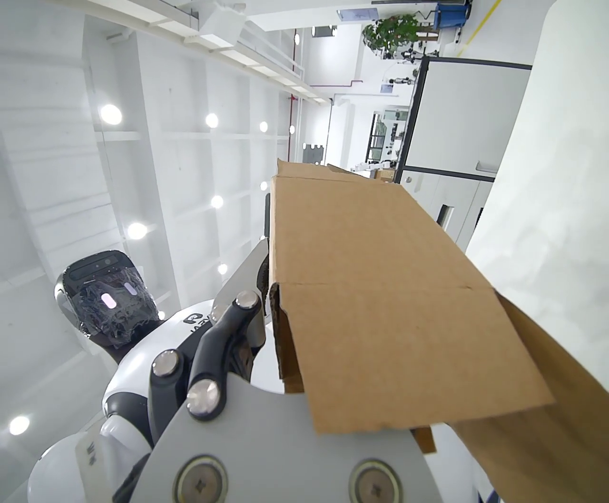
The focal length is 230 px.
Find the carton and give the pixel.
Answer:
(371,285)

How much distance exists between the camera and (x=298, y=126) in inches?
265.75

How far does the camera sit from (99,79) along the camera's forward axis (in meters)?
3.031

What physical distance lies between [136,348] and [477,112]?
1173mm

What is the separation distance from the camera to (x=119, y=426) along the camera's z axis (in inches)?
12.81

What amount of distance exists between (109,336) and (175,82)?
15.285 feet

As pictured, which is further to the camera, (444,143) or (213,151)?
(213,151)

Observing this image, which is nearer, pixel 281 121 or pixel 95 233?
pixel 95 233

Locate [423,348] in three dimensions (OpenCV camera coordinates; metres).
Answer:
(0.037, 0.030, 0.066)

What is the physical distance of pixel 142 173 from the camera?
11.974 feet

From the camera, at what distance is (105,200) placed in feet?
10.548

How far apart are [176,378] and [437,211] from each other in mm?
1075

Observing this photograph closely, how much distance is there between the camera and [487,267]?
0.488 metres

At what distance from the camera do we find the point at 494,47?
2372 millimetres

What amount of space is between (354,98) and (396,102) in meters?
1.114

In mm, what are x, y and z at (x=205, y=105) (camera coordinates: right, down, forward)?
(-1722, -2595, 4176)

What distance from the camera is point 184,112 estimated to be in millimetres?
3912

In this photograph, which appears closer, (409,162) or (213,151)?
(409,162)
